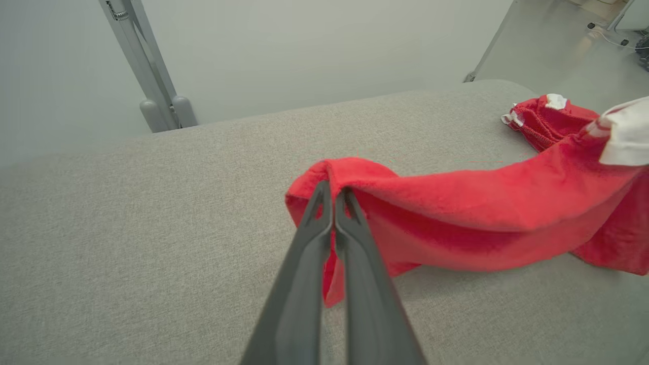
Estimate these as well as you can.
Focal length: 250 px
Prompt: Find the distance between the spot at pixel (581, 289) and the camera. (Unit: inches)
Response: About 10.2in.

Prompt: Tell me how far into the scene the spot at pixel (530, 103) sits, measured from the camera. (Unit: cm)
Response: About 39.8cm.

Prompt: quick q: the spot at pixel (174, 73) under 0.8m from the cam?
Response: Yes.

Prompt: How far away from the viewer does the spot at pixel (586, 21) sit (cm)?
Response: About 251.1cm.

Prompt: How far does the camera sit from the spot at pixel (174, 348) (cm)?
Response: About 18.8cm.

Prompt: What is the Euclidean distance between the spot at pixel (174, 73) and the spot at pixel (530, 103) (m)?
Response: About 0.685m.

